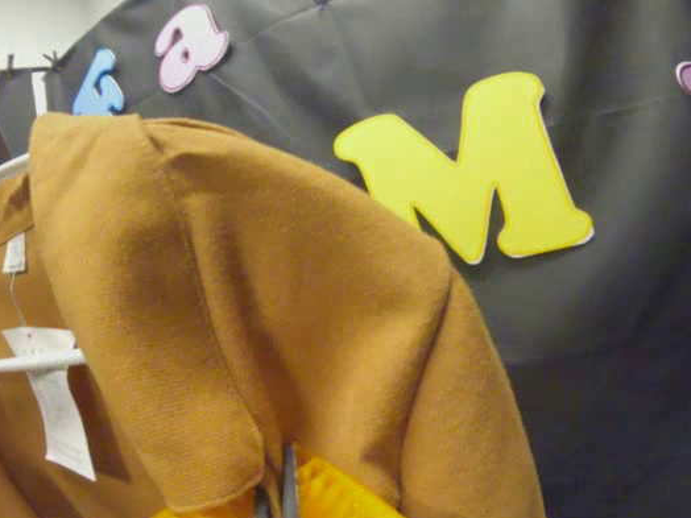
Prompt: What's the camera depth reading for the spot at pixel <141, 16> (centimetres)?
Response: 83 cm

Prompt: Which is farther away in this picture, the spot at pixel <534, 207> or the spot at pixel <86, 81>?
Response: The spot at pixel <86, 81>

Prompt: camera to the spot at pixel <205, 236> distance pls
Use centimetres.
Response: 11 cm

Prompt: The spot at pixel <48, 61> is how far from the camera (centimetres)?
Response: 102 cm

